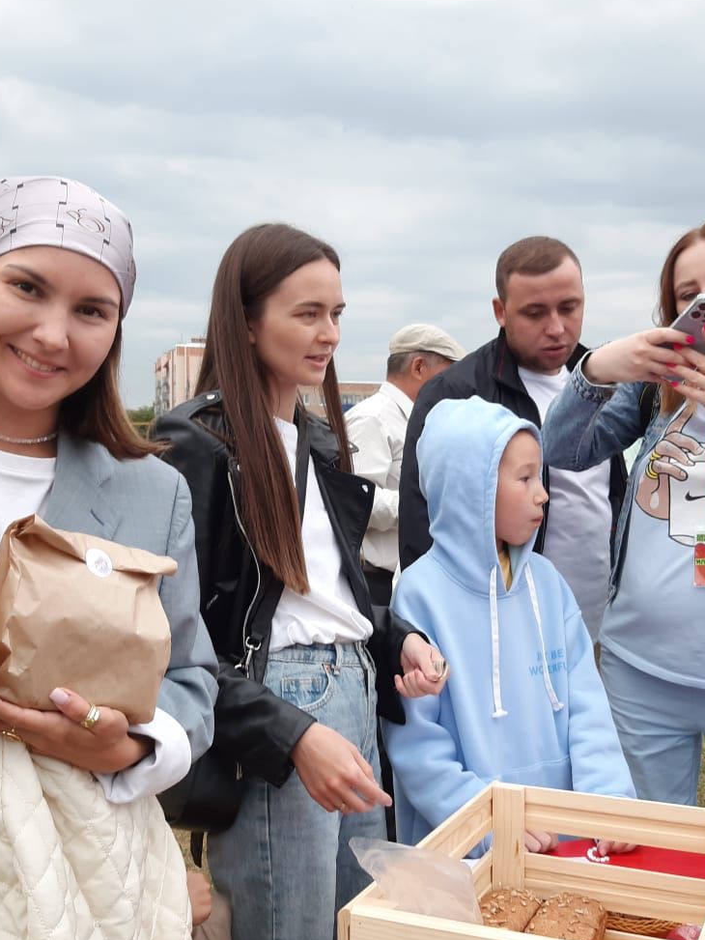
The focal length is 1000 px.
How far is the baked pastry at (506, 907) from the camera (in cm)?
157.9
